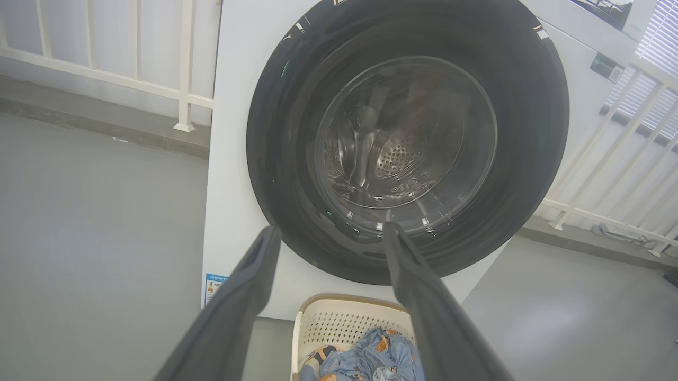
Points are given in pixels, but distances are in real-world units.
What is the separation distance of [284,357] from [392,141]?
48.2 centimetres

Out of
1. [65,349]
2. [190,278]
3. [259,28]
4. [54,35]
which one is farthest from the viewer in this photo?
[54,35]

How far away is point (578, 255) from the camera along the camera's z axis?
131.8cm

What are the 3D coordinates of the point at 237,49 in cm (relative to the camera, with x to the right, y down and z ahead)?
(-12.3, -16.5, 31.3)

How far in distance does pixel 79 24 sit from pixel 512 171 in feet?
4.66

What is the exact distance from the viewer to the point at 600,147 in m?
1.24

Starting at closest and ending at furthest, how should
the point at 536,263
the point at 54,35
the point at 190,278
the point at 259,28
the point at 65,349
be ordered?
the point at 259,28 < the point at 65,349 < the point at 190,278 < the point at 54,35 < the point at 536,263

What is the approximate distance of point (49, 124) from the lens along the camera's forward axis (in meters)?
0.97

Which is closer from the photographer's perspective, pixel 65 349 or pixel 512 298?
pixel 65 349

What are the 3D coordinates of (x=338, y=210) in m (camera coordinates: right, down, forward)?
(0.001, 0.045, 0.452)

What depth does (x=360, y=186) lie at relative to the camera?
18.65 inches

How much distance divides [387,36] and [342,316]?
52.6cm

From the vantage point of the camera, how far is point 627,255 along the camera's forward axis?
137.4 centimetres

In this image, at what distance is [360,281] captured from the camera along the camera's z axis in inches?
18.79

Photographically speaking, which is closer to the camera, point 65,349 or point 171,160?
point 65,349

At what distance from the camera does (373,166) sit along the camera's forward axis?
18.13 inches

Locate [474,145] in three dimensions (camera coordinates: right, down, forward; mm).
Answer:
(222, -63, 421)

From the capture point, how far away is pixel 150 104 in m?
1.09

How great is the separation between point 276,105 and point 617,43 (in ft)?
1.63

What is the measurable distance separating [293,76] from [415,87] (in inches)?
7.01

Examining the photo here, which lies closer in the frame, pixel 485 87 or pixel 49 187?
pixel 485 87

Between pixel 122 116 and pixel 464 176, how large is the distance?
4.289 feet

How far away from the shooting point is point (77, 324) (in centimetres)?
46.0
